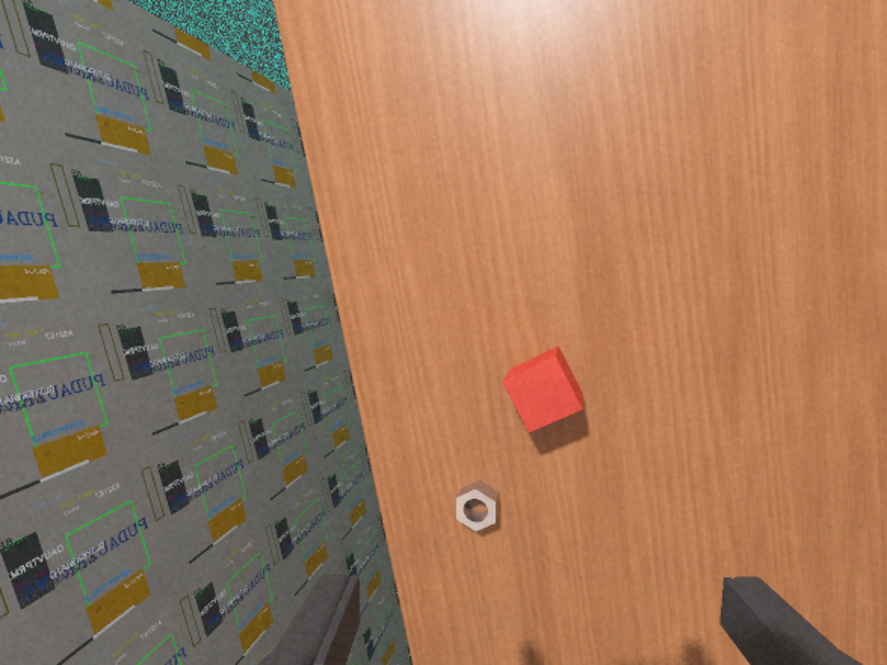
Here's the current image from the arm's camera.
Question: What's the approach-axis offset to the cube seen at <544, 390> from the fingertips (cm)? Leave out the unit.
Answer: 20

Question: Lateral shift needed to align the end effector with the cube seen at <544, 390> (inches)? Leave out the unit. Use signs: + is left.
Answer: -1

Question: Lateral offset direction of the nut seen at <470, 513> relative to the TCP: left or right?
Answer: left

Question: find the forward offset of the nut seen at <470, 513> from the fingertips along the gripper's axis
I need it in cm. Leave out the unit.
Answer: 25

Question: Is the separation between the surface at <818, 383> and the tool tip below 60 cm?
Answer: yep

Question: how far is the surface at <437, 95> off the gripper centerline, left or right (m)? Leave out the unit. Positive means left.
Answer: 0.04

